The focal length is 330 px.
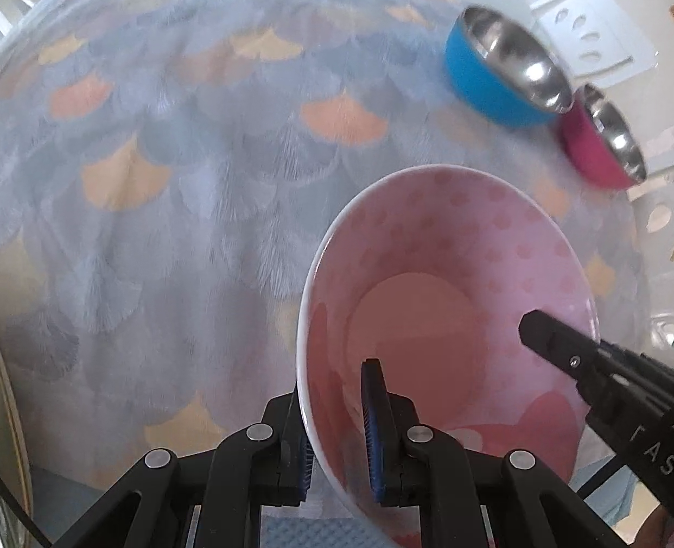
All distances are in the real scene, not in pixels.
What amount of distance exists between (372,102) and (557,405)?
0.717 ft

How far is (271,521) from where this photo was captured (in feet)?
0.435

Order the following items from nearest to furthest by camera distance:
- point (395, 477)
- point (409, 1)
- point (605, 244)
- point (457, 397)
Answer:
point (395, 477)
point (457, 397)
point (605, 244)
point (409, 1)

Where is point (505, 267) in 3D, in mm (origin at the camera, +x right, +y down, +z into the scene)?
(86, -4, 156)

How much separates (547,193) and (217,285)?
0.270 meters

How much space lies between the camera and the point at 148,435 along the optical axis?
129 millimetres

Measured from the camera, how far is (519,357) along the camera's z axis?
0.499 feet

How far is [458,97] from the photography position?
24.5 cm

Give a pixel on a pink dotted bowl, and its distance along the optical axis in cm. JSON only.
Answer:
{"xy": [451, 290], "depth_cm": 17.7}

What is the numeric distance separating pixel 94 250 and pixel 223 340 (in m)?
0.087

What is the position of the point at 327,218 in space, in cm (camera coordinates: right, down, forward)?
(-0.5, -3.0, 18.1)

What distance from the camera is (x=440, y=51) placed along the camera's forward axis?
0.262 metres

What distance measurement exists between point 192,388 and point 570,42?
846 mm

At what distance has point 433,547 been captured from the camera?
4.3cm

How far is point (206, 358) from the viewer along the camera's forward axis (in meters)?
0.147

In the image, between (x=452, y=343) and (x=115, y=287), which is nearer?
(x=115, y=287)

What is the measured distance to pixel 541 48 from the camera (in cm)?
21.4

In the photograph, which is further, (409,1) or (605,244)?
(409,1)
